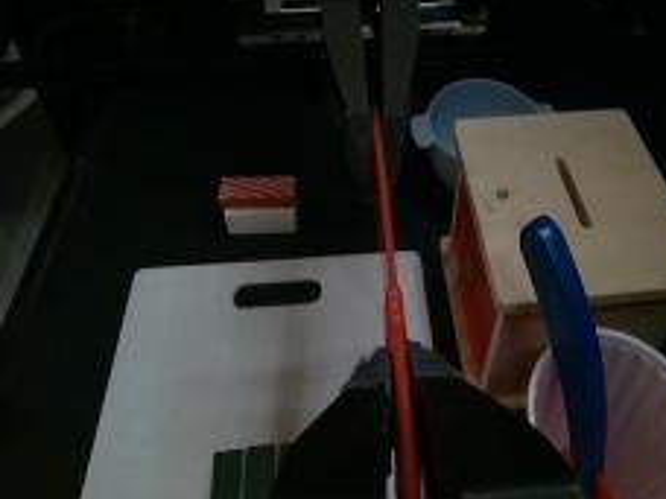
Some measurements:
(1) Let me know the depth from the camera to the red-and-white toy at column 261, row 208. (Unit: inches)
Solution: Maybe 17.6 inches.
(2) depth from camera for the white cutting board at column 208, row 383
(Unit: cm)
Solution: I'd say 37.6 centimeters.
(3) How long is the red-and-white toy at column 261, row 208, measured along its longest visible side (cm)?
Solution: It's 7.4 centimeters long.
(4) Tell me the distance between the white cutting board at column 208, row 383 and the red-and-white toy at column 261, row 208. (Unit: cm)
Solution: roughly 14.2 centimeters
